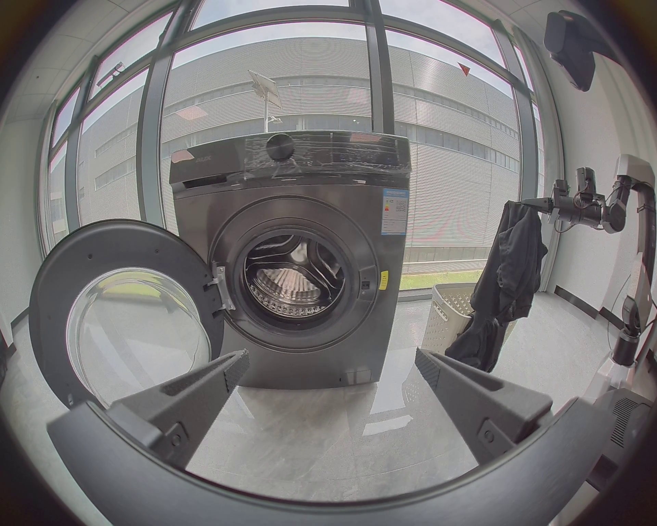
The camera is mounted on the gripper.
Q: From the camera's point of view, is point (170, 275) or point (236, 293) farther away?
A: point (236, 293)
Q: What distance is point (197, 254) from the camera at?
A: 14.0 inches
Q: From the camera, how far is point (358, 141)?
A: 13.4 inches
Q: Looking at this photo, what's the depth of point (372, 402)?
A: 21.7 inches
